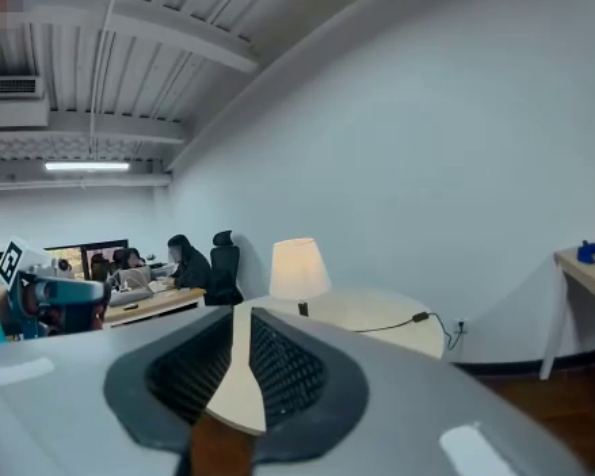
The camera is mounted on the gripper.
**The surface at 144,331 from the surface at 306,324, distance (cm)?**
Best guess: 6.6 cm.

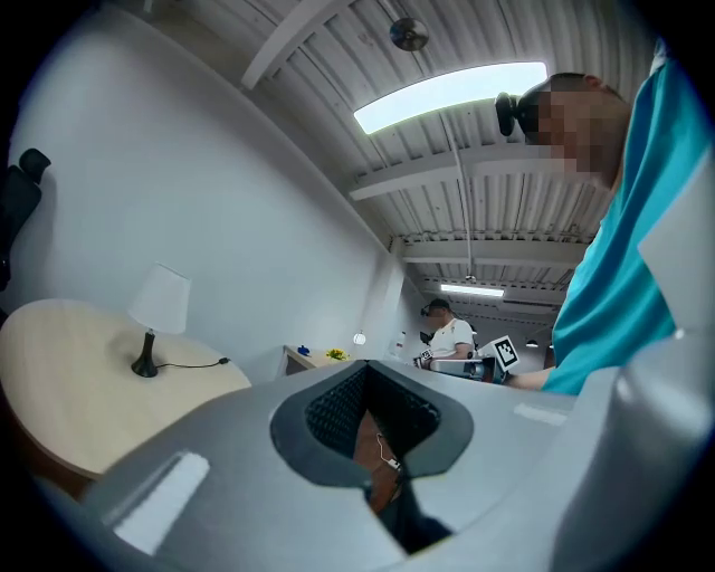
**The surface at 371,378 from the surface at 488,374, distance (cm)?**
Best guess: 30.1 cm.

